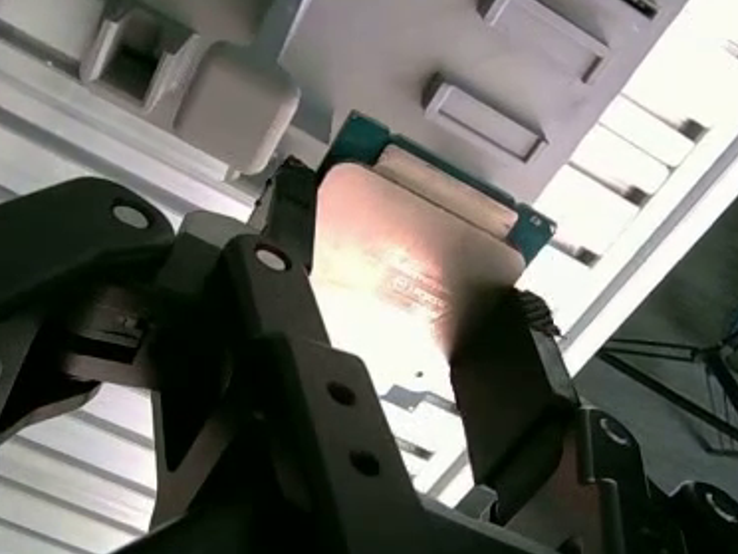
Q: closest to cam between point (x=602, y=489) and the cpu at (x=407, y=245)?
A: I'd say point (x=602, y=489).
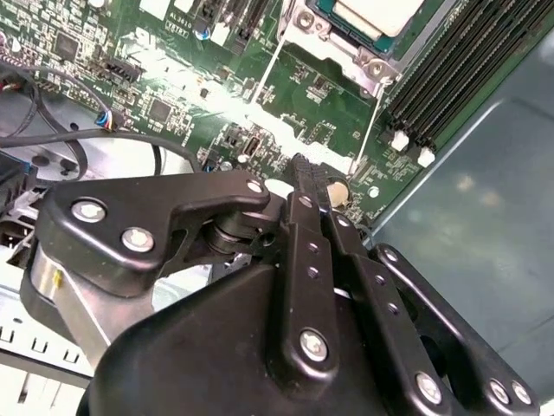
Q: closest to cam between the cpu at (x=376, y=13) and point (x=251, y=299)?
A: I'd say point (x=251, y=299).
